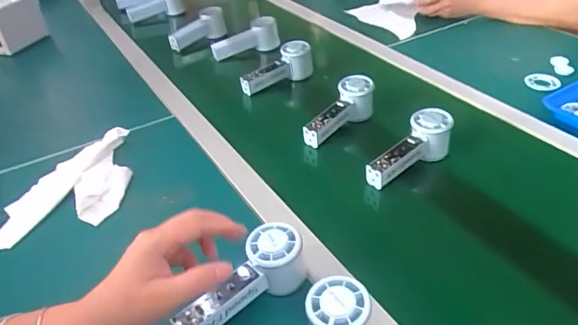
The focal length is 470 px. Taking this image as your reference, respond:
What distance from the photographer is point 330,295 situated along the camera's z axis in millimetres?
427

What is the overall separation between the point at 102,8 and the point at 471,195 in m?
1.095

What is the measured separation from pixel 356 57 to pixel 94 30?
66.8 cm

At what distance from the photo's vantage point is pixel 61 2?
4.345 feet

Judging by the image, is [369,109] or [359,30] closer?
[369,109]

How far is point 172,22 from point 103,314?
97.5 centimetres

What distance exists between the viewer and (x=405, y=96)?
933mm

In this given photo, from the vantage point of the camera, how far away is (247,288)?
47.0 centimetres

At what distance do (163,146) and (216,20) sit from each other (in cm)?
41.9

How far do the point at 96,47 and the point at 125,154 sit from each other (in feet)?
1.765

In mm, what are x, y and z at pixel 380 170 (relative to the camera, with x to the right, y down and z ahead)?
(123, 11, 631)

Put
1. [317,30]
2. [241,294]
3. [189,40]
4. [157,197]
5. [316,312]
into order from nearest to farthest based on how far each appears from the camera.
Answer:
[316,312], [241,294], [157,197], [189,40], [317,30]

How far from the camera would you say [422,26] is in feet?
3.617

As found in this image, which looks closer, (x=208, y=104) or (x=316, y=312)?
(x=316, y=312)

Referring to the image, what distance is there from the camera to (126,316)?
1.165 ft

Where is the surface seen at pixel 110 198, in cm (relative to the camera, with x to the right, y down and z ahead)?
(-24.6, 5.0, 64.7)

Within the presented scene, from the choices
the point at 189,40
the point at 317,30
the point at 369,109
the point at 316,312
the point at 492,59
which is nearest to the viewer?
the point at 316,312

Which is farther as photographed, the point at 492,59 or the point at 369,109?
the point at 492,59

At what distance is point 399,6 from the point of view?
3.759 ft

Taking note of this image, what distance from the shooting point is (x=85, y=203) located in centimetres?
63.6

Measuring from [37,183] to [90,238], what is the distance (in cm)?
12.7

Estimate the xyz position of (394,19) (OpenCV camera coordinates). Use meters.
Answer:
(0.252, -0.343, 1.126)

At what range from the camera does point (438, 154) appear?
68.0 centimetres
